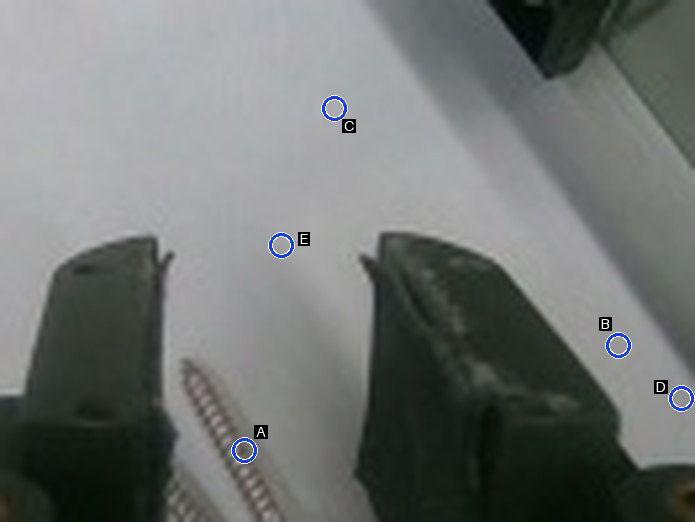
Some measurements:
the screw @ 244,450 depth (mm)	128
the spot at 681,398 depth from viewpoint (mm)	129
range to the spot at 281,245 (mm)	133
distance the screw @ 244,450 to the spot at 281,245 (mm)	24
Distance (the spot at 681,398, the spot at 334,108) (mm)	50
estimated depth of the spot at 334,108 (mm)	136
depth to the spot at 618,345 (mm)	130
